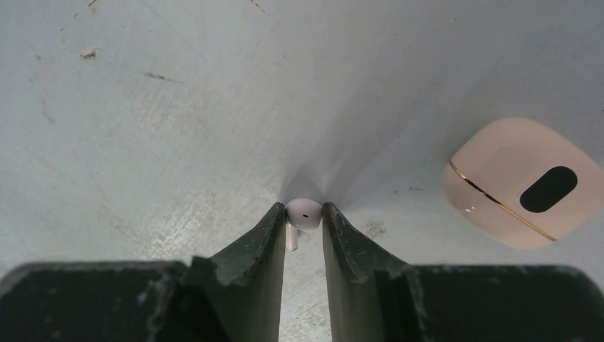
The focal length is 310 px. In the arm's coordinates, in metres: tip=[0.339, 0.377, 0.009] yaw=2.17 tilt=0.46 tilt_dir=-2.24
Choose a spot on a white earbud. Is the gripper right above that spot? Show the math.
White earbud: at (303, 209)
Going straight down, the gripper lands at: (303, 208)
Offset right in the image ≈ 0.000 m
Offset up in the image ≈ 0.000 m
Image right, in the arm's axes = (cos(yaw), sin(yaw)) = (cos(2.17), sin(2.17)) = (-0.564, 0.826)
Image up, in the arm's axes = (-sin(yaw), cos(yaw)) = (-0.826, -0.564)
Move = offset right × image right + offset up × image up = 0.000 × (-0.564, 0.826) + 0.000 × (-0.826, -0.564) = (0.000, 0.000) m
Goal = tip + move = (0.339, 0.377) + (0.000, 0.000) = (0.339, 0.377) m
Length of the move = √(0.000² + 0.000²) = 0.000 m
Lined up (within 0.02 m)? 0.000 < 0.02, so yes
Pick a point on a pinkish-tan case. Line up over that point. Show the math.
Pinkish-tan case: at (523, 182)
Going straight down, the gripper lands at: (303, 208)
Offset right in the image ≈ 0.081 m
Offset up in the image ≈ 0.030 m
Image right, in the arm's axes = (cos(yaw), sin(yaw)) = (cos(2.17), sin(2.17)) = (-0.564, 0.826)
Image up, in the arm's axes = (-sin(yaw), cos(yaw)) = (-0.826, -0.564)
Move = offset right × image right + offset up × image up = 0.081 × (-0.564, 0.826) + 0.030 × (-0.826, -0.564) = (-0.070, 0.050) m
Goal = tip + move = (0.339, 0.377) + (-0.070, 0.050) = (0.269, 0.427) m
Length of the move = √((-0.070)² + 0.050²) = 0.086 m
Lined up to begin with (within 0.02 m)? 0.086 ≥ 0.02, so no
